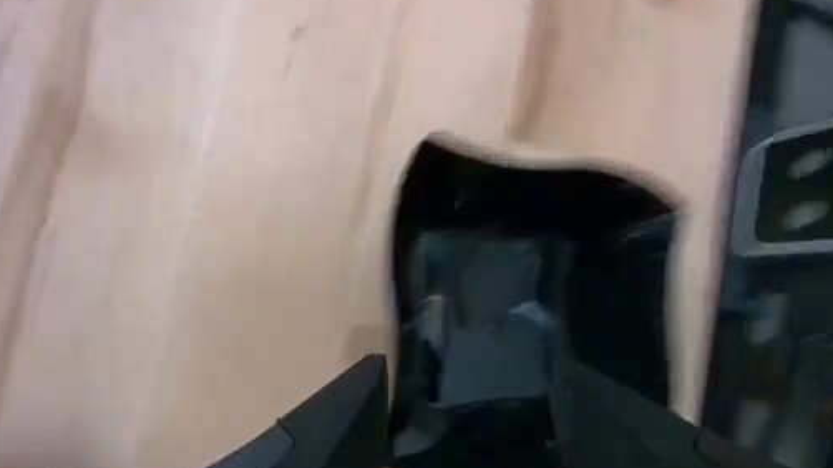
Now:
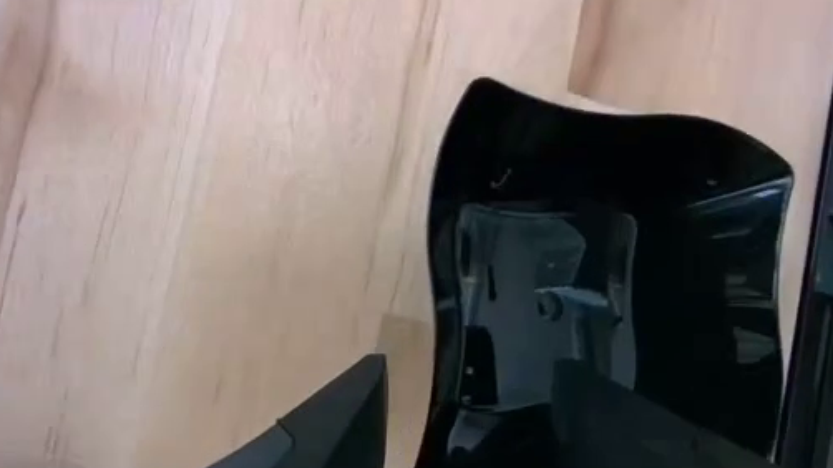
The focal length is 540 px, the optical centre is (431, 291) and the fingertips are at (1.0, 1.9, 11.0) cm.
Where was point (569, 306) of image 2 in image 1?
[514, 315]
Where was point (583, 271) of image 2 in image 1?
[527, 287]
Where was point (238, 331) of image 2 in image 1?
[230, 335]
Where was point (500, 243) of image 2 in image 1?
[452, 264]
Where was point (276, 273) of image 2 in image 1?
[262, 286]
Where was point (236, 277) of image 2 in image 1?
[229, 291]
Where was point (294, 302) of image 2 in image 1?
[277, 311]
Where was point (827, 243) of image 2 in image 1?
[734, 264]
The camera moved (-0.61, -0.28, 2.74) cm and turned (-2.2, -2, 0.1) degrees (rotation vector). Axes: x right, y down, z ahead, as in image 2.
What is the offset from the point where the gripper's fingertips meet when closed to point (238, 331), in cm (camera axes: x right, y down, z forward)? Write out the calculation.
Same point in image 1: (230, 335)
Lens distortion: small
Without the rotation = (230, 335) rotated by (2.2, 2, -0.1) degrees = (252, 314)
Parallax in y = 314 - 331 = -17 px
Pixels from centre = 314 - 291 = 23 px
Depth = (focal length · move down - pixels from centre · move ahead) / parallax = (540 · (-0.28) - 23 · 2.74) / (-17) = (-151.2 - 63.02) / (-17) = -214.22 / (-17) = 12.6 cm
Right of the camera = (x - centre x) · depth / focal length = (238 - 431) · 12.6 / 540 = -4.5 cm
Down from the camera = (y - centre y) · depth / focal length = (331 - 291) · 12.6 / 540 = 0.9 cm
Offset = (right, down, depth) - fingertips = (-4.5, 0.9, 12.6) - (1.0, 1.9, 11.0) = (-5.5, -1.0, 1.6) cm
Between the fingers? no
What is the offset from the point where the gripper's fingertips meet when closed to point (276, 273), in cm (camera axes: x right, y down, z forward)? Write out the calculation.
Same point in image 1: (262, 286)
Lens distortion: small
Without the rotation = (262, 286) rotated by (2.2, 2, -0.1) degrees = (282, 266)
Parallax in y = 266 - 273 = -7 px, too small to triangulate
Depth by eye ≈ 13.0 cm
Right of the camera = (x - centre x) · depth / focal length = (276 - 431) · 13.0 / 540 = -3.7 cm
Down from the camera = (y - centre y) · depth / focal length = (273 - 291) · 13.0 / 540 = -0.4 cm
Offset = (right, down, depth) - fingertips = (-3.7, -0.4, 13.0) - (1.0, 1.9, 11.0) = (-4.7, -2.3, 2.0) cm
Between the fingers? no
